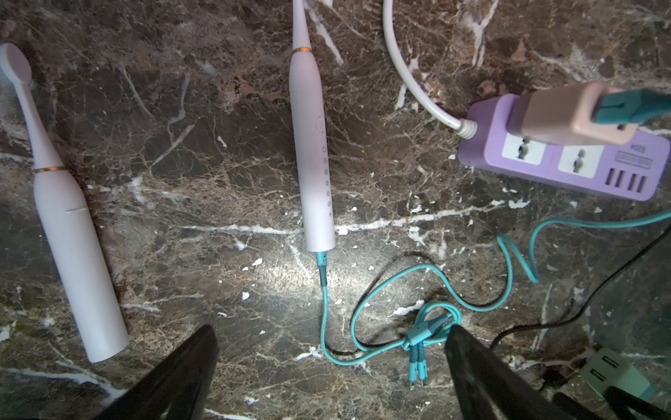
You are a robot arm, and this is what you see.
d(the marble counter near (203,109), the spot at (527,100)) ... 0.229 meters
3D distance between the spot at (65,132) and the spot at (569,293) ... 0.463 meters
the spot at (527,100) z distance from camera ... 0.157 meters
